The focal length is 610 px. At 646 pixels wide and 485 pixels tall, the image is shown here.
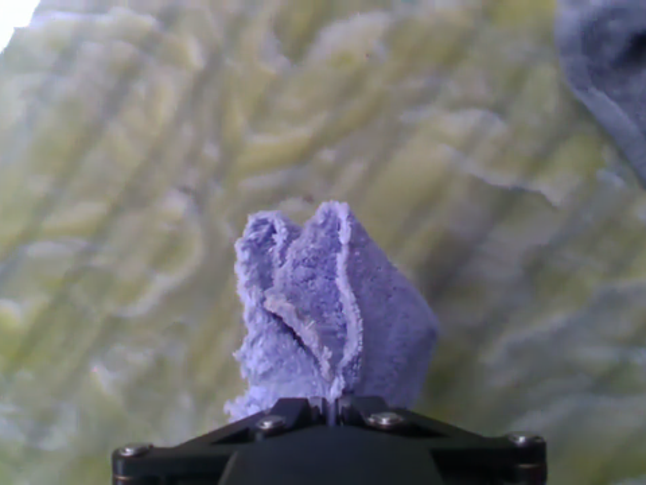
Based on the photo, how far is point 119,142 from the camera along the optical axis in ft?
1.33

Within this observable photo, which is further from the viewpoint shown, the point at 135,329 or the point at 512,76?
the point at 135,329

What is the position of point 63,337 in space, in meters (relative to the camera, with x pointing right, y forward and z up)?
(-0.179, 0.428, -0.066)

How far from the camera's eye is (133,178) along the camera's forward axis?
1.340ft

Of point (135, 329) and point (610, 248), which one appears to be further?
point (135, 329)

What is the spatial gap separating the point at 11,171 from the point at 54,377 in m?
0.14

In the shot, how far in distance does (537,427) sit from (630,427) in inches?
2.37

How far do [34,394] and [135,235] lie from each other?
0.447 feet

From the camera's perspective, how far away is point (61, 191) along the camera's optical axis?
1.359ft

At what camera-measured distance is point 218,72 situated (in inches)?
15.48

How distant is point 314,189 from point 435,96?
0.10m

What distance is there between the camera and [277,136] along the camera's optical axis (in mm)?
396

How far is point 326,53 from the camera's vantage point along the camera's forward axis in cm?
38.5

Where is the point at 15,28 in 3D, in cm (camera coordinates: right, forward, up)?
(-19.9, 40.1, 13.8)

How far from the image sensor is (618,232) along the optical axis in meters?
0.38

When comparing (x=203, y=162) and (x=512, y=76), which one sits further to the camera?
(x=203, y=162)

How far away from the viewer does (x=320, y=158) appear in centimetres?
39.5

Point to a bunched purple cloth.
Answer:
[330,317]
